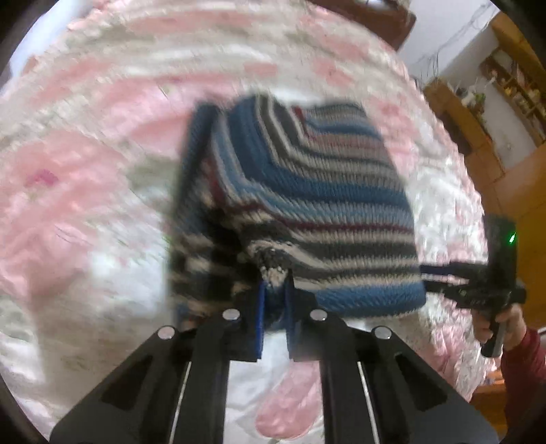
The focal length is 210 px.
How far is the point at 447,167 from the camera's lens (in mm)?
487

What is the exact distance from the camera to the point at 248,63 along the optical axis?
312 millimetres

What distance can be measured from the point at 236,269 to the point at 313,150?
143mm

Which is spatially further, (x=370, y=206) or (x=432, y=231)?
(x=432, y=231)

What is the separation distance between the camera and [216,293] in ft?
0.492

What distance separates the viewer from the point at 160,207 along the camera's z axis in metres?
0.166

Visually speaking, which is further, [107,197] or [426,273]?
[426,273]

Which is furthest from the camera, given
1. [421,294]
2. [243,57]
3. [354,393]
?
[243,57]

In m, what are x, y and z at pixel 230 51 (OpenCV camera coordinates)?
(-0.086, -0.348, 0.306)

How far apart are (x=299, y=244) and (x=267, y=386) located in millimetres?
126

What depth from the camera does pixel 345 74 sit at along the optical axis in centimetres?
47.8

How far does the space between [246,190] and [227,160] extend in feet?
0.117

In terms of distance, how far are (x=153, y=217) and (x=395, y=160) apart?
0.445 metres

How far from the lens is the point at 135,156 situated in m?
0.171

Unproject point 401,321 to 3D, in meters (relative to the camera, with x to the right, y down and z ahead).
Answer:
(0.176, 0.132, 0.228)

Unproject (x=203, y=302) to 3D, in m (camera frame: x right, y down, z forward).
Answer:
(-0.053, 0.058, 0.145)

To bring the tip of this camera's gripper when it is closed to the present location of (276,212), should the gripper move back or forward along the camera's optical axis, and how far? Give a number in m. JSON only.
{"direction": "forward", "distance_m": 0.029}

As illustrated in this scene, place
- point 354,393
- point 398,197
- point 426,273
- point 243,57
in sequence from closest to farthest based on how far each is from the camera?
point 354,393, point 398,197, point 426,273, point 243,57

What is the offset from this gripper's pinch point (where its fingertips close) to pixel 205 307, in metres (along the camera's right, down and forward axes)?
(-0.051, 0.027, 0.013)

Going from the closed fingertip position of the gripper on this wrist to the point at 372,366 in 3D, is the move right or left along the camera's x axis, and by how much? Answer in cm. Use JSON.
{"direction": "right", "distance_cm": 3.6}

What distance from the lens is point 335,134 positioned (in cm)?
22.9

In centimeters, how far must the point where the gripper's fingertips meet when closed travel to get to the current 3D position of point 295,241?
3.9

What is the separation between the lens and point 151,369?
4.6cm

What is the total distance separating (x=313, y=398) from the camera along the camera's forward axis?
0.145 meters

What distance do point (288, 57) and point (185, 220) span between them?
0.475 m

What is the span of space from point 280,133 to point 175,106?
0.448ft

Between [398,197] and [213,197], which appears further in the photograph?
[398,197]
